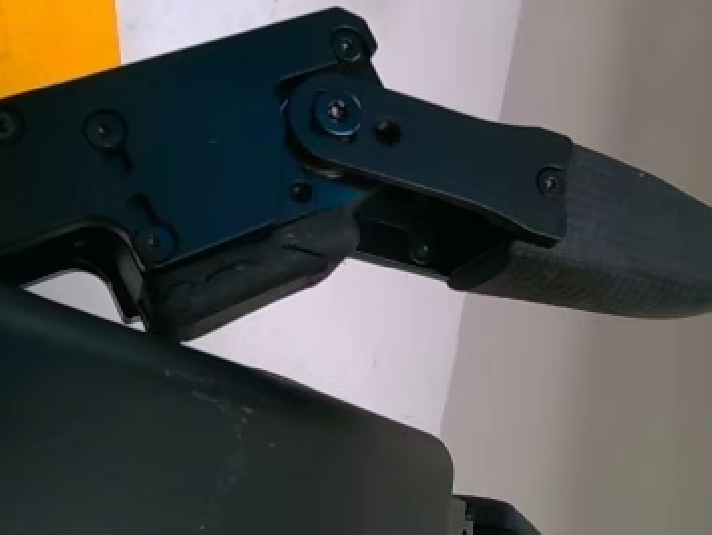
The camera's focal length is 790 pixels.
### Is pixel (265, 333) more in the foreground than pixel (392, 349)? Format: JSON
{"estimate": true}

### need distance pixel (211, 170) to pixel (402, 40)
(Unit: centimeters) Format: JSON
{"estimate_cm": 47.5}

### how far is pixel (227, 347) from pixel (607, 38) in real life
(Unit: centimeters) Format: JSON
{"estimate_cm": 86.3}

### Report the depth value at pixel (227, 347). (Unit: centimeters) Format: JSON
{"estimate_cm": 39.1}

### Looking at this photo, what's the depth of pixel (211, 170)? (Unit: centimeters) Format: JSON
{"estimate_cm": 8.5}

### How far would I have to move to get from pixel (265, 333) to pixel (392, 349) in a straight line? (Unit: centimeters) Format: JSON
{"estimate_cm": 20.1}

